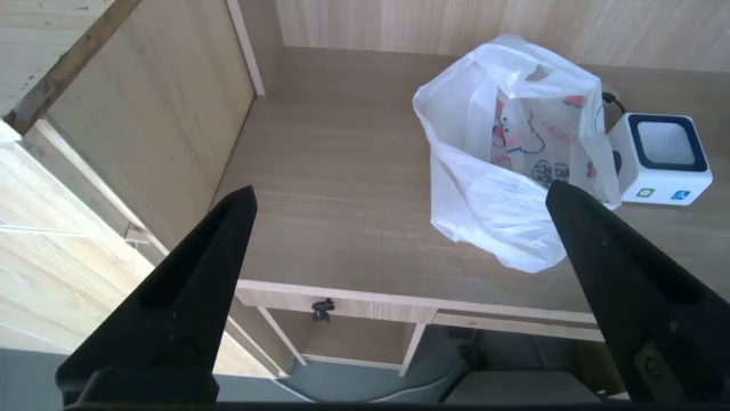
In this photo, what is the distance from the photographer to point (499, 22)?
2.026ft

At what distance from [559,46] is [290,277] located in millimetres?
583

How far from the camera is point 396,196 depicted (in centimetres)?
51.3

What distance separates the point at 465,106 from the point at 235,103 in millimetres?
334

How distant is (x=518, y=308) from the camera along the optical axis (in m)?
0.431

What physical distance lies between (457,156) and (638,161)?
0.236 metres

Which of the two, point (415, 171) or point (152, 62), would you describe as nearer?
point (152, 62)

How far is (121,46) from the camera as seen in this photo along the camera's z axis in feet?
1.051

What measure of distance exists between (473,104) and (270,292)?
0.388 metres

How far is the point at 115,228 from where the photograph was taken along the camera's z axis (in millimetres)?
350

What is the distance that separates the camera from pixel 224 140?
53.2 centimetres

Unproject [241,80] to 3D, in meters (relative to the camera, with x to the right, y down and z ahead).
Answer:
(-0.179, -0.199, 0.566)

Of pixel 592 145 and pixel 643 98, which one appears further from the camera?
pixel 643 98

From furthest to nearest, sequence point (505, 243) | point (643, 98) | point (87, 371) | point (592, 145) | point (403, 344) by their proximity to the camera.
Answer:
point (403, 344) > point (643, 98) > point (592, 145) > point (505, 243) > point (87, 371)

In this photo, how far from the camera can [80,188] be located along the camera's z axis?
0.304 m

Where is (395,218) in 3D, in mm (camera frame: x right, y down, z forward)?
(43, 5, 494)

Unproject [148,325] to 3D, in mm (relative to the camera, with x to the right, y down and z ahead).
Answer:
(-43, 22, 77)

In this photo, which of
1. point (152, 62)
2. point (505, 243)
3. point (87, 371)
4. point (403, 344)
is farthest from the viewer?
point (403, 344)

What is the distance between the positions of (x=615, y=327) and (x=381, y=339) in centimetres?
93.0

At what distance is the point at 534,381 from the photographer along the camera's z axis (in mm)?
1005

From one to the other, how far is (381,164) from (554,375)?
2.745 feet

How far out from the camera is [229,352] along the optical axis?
750mm

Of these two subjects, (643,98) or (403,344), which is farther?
(403,344)
